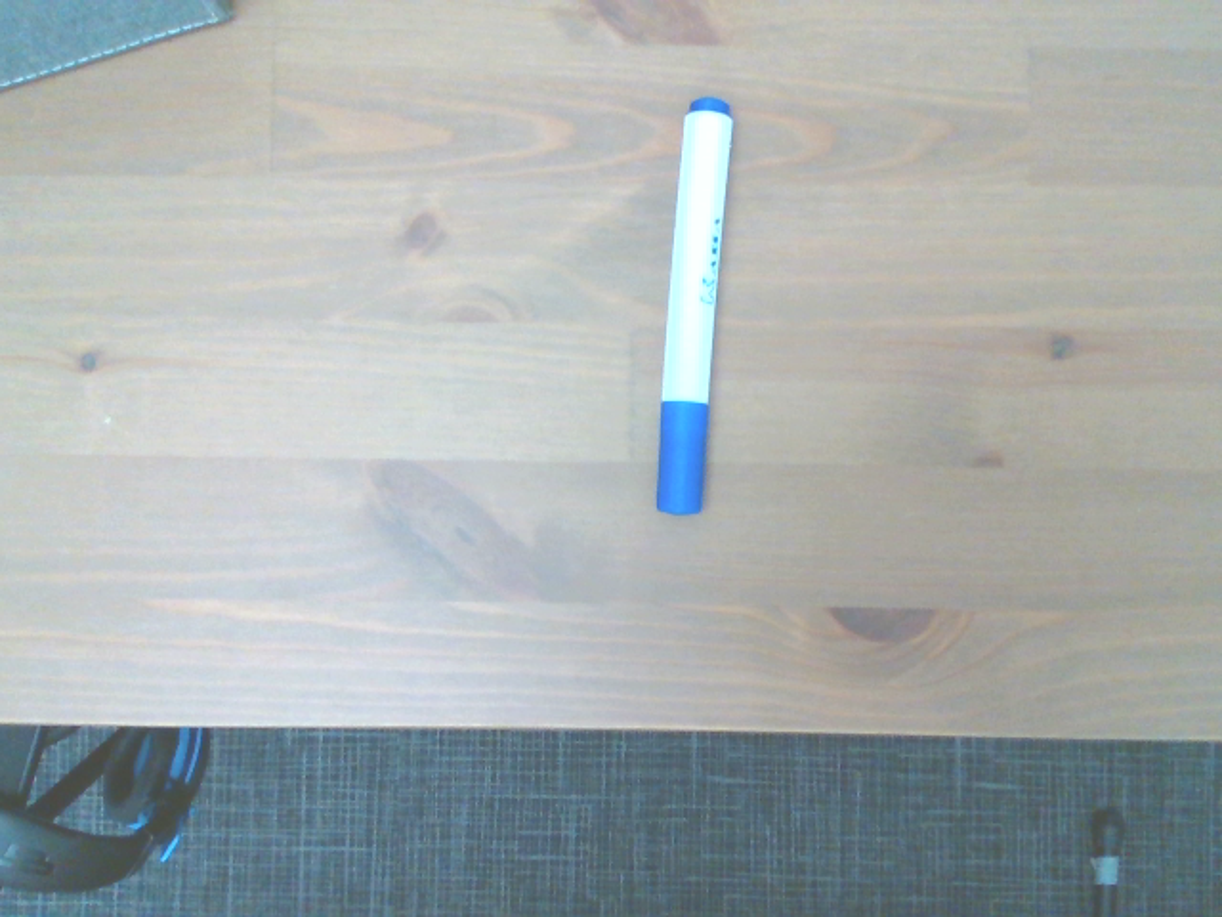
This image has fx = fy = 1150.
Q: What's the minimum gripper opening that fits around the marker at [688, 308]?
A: Around 0.6 in.
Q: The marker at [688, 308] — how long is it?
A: Around 5.1 in.
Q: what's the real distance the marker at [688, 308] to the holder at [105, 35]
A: Around 8.0 in.
